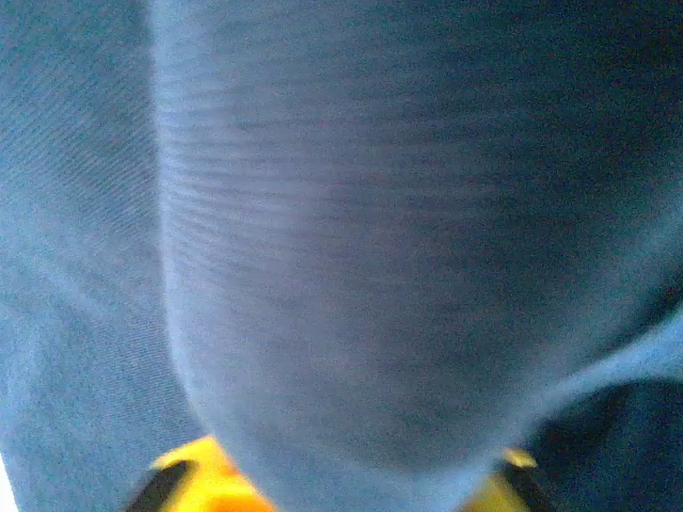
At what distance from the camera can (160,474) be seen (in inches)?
2.35

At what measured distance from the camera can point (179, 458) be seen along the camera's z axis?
0.07m

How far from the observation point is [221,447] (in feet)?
0.22

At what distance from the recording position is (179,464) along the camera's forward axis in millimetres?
63

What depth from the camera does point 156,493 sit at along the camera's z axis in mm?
56

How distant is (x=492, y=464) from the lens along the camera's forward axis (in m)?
0.06
